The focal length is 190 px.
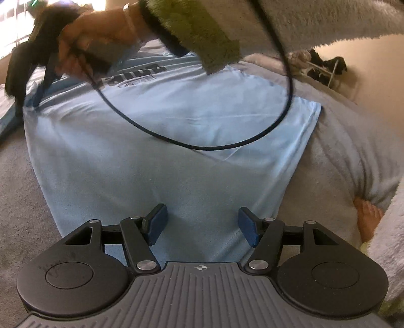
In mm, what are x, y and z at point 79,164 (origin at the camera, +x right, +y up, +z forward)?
(-133, 4, 175)

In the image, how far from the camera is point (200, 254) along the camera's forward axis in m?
0.137

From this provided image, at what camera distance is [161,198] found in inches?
6.52

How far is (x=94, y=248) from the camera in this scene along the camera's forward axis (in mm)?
67

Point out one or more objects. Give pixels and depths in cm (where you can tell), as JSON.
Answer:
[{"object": "grey bedspread", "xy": [341, 141], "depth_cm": 28.7}, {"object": "light blue T-shirt", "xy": [176, 131], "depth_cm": 23.2}, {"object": "black cable", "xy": [251, 140]}]

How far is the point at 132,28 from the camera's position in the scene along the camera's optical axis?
0.477ft

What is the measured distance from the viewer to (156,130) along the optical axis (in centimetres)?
23.0

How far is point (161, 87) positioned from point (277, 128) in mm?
211

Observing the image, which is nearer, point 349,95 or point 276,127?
point 276,127

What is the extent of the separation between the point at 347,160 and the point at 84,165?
1.249 ft

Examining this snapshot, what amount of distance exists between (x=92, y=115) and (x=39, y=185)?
0.430 ft

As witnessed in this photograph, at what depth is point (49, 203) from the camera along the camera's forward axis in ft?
0.451

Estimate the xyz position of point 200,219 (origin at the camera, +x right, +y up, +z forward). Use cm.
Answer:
(-0.2, -4.4, 15.8)

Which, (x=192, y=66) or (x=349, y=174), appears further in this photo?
(x=192, y=66)

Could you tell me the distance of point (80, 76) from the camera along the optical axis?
0.166 metres

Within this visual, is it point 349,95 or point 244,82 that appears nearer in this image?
point 244,82

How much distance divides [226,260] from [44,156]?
0.754 feet

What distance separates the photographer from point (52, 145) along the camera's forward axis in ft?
0.610
